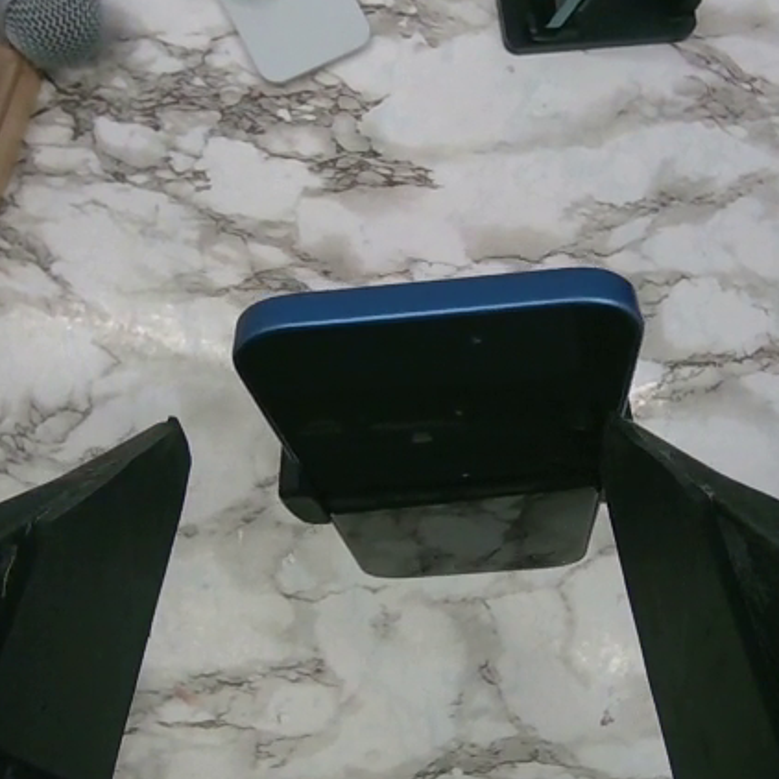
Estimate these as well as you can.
Q1. If this picture were projected onto a translucent screen, which side would the black stand located at (645, 0) be on for someone watching from behind it: right or left?
A1. left

Q2. If the photo were mistakenly rotated 180 degrees and then flipped top-to-bottom, which side of centre would the black stand located at (645, 0) be on, right or left?
A2. left

